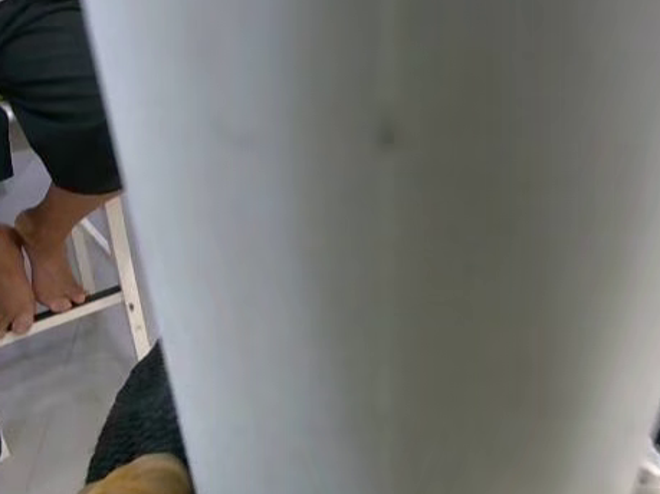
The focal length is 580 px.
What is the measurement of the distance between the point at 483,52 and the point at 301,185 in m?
0.018

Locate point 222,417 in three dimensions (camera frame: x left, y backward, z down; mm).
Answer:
(12, -63, 18)

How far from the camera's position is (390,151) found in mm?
47

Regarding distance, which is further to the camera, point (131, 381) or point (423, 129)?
point (131, 381)

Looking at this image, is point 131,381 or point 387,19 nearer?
point 387,19

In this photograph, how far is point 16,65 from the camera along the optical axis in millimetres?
820

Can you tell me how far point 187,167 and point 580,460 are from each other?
0.159 feet

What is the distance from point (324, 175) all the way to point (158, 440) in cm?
4.1

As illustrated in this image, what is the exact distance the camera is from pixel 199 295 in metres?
0.058

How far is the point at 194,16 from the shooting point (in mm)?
47

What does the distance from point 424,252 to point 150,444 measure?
42mm

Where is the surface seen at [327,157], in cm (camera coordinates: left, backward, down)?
(0.0, -4.8, -0.8)

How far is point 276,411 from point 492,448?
2.1cm

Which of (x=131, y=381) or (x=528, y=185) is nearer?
(x=528, y=185)

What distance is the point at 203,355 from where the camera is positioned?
6.2cm

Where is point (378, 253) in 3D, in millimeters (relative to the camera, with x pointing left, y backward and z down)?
(-4, -50, 0)

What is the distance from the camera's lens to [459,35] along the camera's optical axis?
1.72 inches

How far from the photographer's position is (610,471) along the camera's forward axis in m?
0.064

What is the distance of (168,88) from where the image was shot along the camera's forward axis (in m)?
0.051

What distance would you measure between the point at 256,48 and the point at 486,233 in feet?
0.080

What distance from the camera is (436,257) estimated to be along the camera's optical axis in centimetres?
5.0
